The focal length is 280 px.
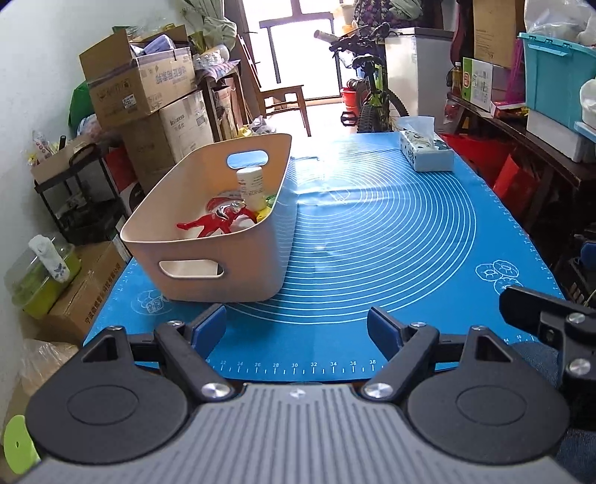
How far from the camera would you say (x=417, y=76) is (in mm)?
1255

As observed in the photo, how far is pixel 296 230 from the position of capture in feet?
1.43

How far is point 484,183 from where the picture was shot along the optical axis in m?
0.47

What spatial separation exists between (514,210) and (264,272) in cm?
98.3

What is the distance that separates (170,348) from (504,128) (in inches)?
44.62

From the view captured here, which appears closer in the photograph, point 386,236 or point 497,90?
point 386,236

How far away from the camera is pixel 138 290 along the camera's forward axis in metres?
0.38

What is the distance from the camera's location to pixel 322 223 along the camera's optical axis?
17.27 inches

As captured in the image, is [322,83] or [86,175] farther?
[322,83]

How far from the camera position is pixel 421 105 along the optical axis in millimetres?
1358

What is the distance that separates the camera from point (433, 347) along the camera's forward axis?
83 mm

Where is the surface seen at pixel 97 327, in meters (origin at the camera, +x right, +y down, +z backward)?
(-0.302, 0.126, -0.325)

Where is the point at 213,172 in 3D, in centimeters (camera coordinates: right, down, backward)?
(-16.6, -13.8, -51.3)

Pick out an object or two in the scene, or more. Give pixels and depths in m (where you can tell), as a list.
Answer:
- bicycle (372, 100)
- tissue box (425, 150): 0.497 m
- chair (282, 100)
- red figure toy (220, 220): 0.357 m
- beige basket (223, 282): 0.301 m
- blue mat (391, 253): 0.363 m

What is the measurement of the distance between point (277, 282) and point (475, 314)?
0.776ft

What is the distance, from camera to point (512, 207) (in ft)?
2.62

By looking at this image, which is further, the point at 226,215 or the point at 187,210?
the point at 187,210

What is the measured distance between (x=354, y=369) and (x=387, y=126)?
39.71 inches
